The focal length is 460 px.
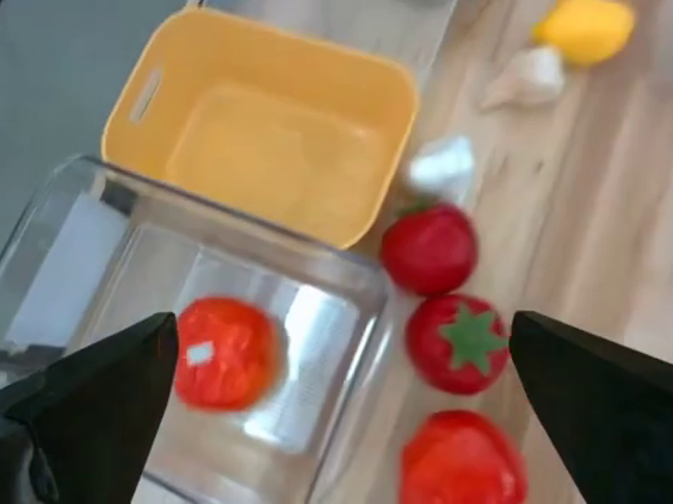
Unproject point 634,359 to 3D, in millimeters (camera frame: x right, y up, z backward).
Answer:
(52, -19, -83)

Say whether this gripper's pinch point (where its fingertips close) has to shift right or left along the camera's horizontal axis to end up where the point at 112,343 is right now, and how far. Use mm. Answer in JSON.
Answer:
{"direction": "left", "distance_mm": 45}

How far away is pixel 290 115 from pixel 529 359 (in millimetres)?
335

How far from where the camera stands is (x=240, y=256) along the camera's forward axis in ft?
1.214

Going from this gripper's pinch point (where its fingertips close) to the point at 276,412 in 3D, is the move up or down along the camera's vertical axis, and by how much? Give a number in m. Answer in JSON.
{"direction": "down", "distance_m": 0.103}

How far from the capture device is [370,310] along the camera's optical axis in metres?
0.358

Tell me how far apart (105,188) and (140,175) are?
65 millimetres

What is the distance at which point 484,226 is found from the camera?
370 millimetres

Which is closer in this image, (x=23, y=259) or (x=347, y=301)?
(x=23, y=259)

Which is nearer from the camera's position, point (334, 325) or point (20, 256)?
point (20, 256)

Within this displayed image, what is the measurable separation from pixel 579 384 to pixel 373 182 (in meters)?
0.303

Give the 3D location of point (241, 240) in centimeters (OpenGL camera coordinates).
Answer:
(-7.9, 1.0, -37.1)

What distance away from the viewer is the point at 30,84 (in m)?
1.378

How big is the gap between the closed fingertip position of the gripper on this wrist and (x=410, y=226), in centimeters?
21.1

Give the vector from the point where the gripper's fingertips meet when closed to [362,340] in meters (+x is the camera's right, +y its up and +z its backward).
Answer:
(0.017, -0.049, -0.243)

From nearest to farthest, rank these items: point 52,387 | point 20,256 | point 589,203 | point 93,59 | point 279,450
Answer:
point 52,387 → point 20,256 → point 279,450 → point 589,203 → point 93,59

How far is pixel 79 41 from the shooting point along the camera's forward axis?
140.1cm

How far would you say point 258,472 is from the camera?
0.336 meters

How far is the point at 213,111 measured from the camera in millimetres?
398

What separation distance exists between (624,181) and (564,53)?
0.366 feet

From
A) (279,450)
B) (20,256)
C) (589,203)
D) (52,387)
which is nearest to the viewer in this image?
(52,387)

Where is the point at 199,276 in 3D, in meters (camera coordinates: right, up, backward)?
(-0.113, -0.020, -0.368)

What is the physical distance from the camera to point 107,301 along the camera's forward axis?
14.31 inches

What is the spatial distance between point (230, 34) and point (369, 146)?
0.460 ft

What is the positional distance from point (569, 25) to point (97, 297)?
430 millimetres

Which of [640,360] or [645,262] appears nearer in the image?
[640,360]

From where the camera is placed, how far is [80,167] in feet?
0.956
